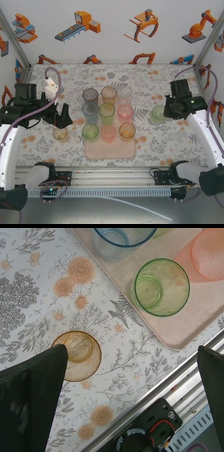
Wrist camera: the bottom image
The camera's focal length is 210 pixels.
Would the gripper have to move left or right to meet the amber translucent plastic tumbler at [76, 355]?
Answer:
For the amber translucent plastic tumbler at [76, 355], it's left.
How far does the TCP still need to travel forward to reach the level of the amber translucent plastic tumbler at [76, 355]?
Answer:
Approximately 114 millimetres.
